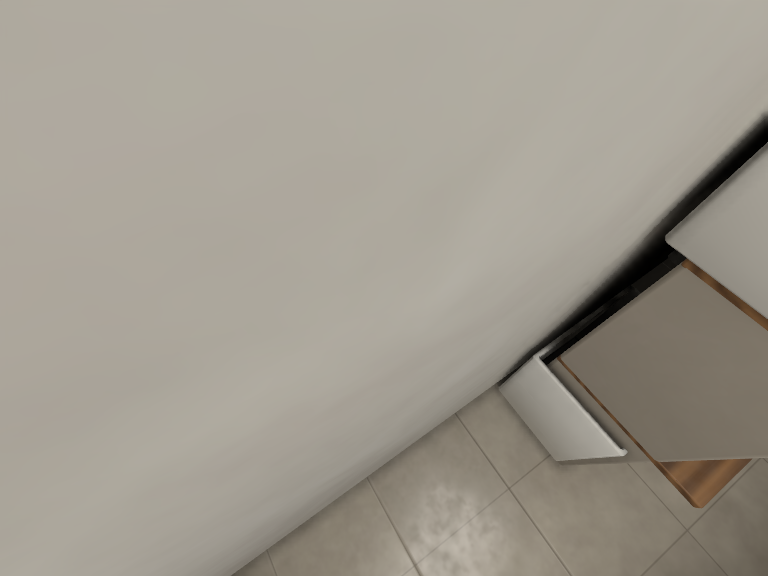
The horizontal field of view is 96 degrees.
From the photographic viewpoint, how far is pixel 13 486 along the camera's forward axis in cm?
11.2

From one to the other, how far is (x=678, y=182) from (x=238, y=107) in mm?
446

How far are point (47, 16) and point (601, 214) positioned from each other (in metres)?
0.318

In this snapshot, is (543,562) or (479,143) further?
(543,562)

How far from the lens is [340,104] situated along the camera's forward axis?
74mm

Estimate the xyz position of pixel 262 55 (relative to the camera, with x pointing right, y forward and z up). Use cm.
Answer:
(-2.1, 5.9, 4.0)

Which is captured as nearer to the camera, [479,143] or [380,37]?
[380,37]

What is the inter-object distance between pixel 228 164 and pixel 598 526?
1.541m

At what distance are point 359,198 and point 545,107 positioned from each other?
74 millimetres

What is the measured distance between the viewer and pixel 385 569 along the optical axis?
1127 mm

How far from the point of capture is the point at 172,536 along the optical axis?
28.3cm

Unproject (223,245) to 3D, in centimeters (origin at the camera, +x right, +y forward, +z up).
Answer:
(-4.0, 8.6, 1.0)

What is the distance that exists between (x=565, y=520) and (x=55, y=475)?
57.20 inches

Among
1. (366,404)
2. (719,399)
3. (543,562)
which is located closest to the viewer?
(366,404)

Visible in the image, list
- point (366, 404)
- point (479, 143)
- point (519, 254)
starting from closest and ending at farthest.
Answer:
point (479, 143)
point (519, 254)
point (366, 404)

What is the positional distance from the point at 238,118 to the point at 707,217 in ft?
1.829

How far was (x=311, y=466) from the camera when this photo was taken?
0.407 metres

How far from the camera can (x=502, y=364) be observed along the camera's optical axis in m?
0.856

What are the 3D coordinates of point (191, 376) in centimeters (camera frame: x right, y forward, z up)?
(-6.8, 12.1, -3.1)

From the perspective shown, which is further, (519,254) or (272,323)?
(519,254)

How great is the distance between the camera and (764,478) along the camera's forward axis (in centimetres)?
118.2

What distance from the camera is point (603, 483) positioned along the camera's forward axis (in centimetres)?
120.2

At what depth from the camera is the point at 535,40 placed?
92 millimetres
